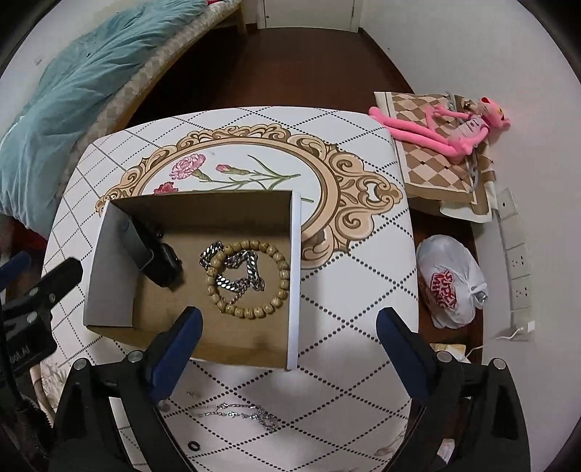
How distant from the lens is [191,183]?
9.52 inches

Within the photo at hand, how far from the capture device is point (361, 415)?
0.536 feet

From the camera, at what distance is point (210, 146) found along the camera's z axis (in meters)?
0.259

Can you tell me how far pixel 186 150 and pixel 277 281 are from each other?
21.2 centimetres

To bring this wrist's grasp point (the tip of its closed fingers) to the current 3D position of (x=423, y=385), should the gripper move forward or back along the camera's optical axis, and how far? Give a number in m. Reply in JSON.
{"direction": "back", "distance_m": 0.072}

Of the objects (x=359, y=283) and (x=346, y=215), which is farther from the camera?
(x=346, y=215)

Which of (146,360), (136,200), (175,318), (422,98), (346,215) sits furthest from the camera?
(422,98)

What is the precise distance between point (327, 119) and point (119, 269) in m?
0.311

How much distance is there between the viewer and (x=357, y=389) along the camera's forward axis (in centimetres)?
17.3

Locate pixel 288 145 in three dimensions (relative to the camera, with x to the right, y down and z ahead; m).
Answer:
(0.000, -0.125, 0.256)

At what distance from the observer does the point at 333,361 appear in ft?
0.600

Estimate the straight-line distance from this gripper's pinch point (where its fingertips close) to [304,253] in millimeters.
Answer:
92

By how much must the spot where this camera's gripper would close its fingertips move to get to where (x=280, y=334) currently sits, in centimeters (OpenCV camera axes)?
(-0.8, 4.2, 6.1)

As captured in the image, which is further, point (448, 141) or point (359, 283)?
point (448, 141)

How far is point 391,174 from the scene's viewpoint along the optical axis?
241 millimetres

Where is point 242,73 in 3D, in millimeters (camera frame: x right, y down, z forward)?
(-278, -1034, 1014)

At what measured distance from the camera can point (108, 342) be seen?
0.183 metres

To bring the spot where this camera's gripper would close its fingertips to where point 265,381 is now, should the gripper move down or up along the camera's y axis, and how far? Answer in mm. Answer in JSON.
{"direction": "down", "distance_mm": 87}

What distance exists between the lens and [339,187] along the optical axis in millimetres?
237

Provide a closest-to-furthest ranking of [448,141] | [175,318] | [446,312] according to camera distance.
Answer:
[175,318] < [446,312] < [448,141]

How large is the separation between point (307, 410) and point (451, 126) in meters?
0.889

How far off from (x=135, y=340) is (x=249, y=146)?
0.245 metres

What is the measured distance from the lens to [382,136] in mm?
262

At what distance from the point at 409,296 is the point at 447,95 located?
0.857 meters

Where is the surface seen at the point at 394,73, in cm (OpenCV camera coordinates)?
(67.0, -109.4, 97.6)

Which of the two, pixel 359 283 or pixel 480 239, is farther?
pixel 480 239

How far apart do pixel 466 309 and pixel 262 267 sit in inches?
23.38
